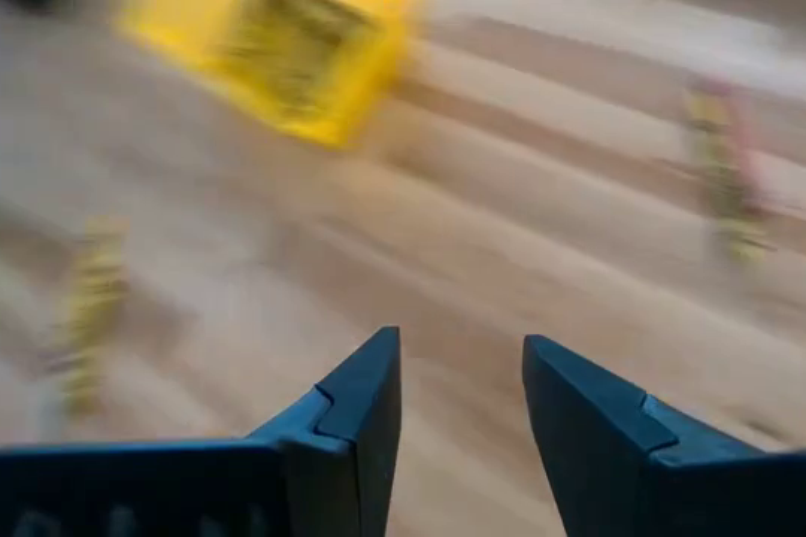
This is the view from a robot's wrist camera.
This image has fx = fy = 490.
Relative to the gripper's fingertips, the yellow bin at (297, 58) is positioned 0.097 m to the left, 0.074 m up and 0.248 m forward.
